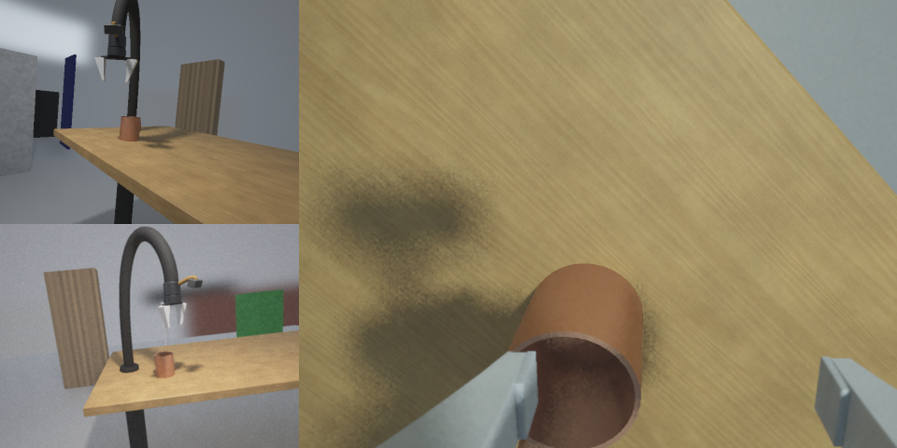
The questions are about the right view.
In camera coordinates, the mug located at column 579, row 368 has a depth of 37cm.
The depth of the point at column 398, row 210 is 35cm.
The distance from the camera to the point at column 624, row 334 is 29cm.
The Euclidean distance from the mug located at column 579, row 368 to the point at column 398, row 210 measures 16cm.
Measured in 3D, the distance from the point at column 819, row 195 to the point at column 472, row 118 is 21cm.
